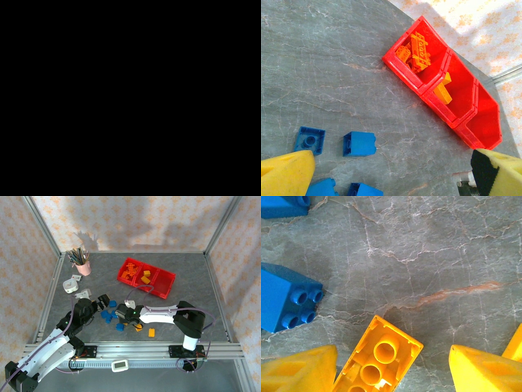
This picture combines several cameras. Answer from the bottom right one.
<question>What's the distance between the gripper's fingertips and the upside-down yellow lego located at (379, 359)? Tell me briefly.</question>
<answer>The distance from the fingertips to the upside-down yellow lego located at (379, 359) is 0.009 m.</answer>
